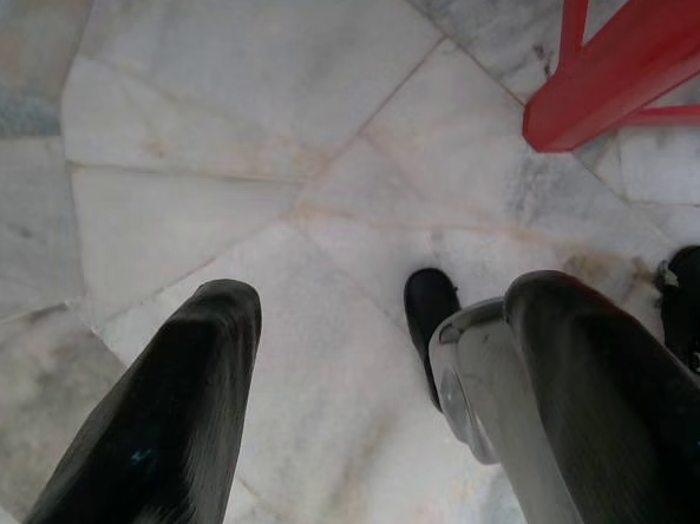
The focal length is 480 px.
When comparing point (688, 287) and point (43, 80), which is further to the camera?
point (43, 80)

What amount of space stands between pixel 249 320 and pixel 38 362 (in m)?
0.767

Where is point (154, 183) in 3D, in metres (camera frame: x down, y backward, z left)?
(-0.110, -0.673, 0.274)

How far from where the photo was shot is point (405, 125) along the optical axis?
0.640m

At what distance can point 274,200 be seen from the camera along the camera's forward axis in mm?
657

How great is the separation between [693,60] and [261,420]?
2.020ft

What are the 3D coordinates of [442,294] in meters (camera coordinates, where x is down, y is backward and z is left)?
(0.041, -0.608, -0.118)

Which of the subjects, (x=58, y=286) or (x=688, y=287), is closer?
(x=688, y=287)

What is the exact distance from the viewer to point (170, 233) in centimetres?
67.3

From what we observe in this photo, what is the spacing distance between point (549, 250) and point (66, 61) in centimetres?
71.8

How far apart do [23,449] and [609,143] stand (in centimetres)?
94.2

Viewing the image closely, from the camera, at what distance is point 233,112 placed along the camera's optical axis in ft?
2.157

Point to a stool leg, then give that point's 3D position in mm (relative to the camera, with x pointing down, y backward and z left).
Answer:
(632, 69), at (-165, -407, -242)

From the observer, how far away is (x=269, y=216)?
65.9cm

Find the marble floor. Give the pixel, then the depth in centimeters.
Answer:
(207, 163), 66.4 centimeters

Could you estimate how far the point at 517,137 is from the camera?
24.82 inches

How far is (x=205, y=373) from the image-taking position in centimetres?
6.5

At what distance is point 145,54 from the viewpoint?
0.666 metres
